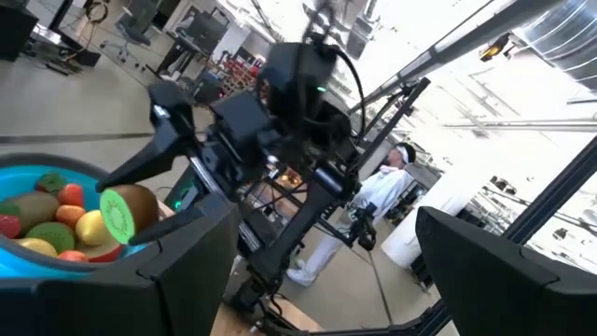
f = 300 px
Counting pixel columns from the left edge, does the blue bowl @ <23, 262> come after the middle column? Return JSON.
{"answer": "no"}

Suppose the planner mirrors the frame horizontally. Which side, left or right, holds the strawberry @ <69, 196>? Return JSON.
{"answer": "right"}

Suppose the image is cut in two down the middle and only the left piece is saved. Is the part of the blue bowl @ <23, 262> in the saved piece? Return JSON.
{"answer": "yes"}

